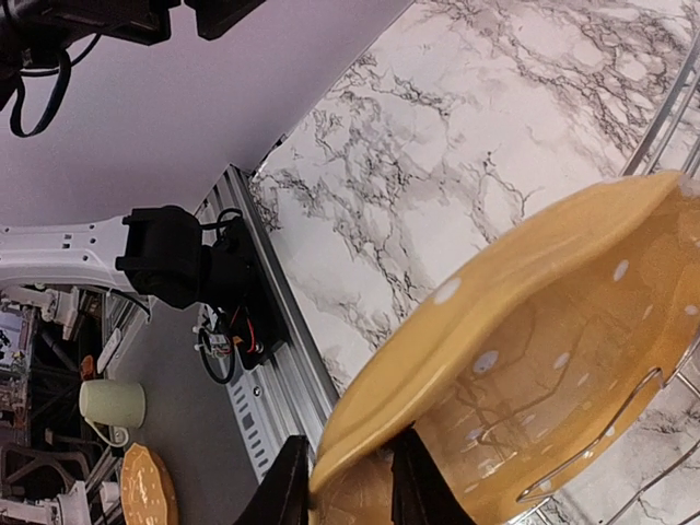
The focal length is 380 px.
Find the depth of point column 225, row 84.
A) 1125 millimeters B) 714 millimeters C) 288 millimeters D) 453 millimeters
D) 453 millimeters
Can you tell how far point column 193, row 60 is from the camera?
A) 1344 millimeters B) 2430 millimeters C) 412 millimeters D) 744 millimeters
C) 412 millimeters
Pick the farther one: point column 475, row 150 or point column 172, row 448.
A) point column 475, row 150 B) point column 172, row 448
B) point column 172, row 448
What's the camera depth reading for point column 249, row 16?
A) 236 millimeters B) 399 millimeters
B) 399 millimeters
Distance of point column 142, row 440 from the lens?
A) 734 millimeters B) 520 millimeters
B) 520 millimeters
